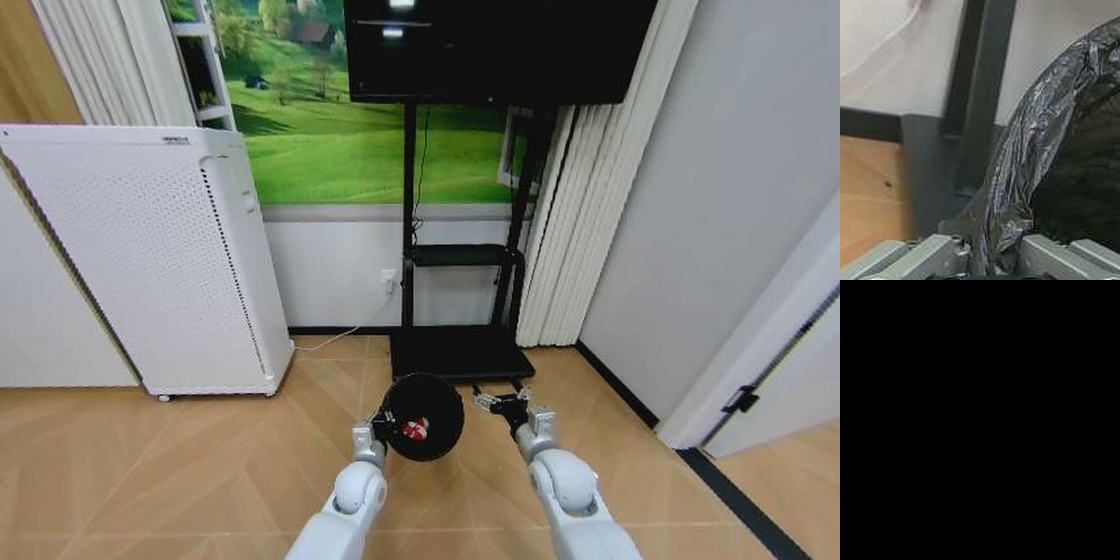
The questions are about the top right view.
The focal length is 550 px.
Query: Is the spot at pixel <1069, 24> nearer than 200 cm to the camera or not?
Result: Yes.
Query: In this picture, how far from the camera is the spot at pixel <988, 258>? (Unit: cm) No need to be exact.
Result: ~17 cm.
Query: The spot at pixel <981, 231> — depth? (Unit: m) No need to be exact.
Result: ~0.17 m.
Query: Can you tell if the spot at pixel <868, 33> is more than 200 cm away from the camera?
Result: No.
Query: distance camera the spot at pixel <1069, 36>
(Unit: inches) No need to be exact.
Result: ~42 in.
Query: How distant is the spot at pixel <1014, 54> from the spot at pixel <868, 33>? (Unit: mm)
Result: ~288 mm.
